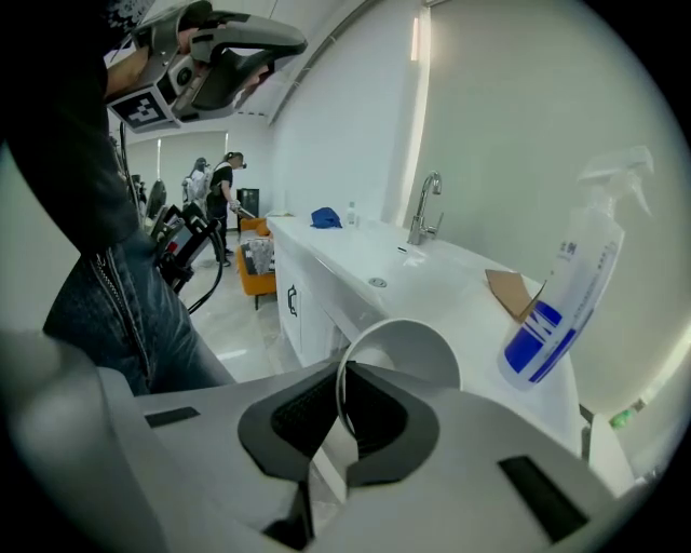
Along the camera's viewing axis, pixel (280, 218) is 733 mm out.
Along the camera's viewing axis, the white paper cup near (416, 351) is 115 mm out.
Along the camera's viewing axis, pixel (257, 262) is 1110 mm out.
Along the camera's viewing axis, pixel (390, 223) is 847 mm out.
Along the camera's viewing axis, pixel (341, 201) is 1059 mm out.
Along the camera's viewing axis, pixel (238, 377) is 766 mm out.
